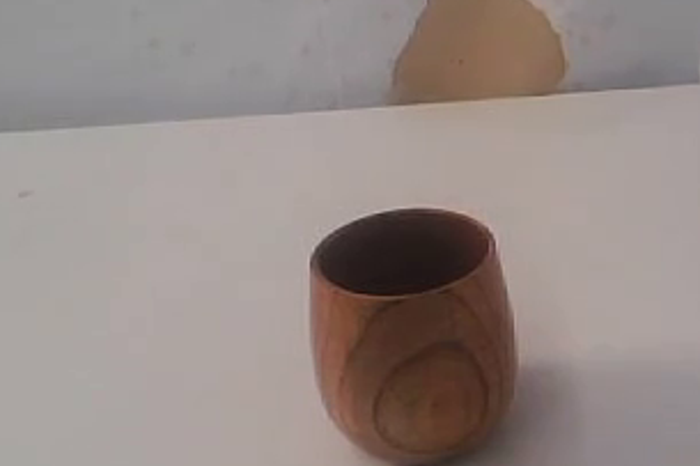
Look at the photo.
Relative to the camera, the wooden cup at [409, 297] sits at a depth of 36.9 centimeters.
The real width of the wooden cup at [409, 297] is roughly 6.9 centimeters.
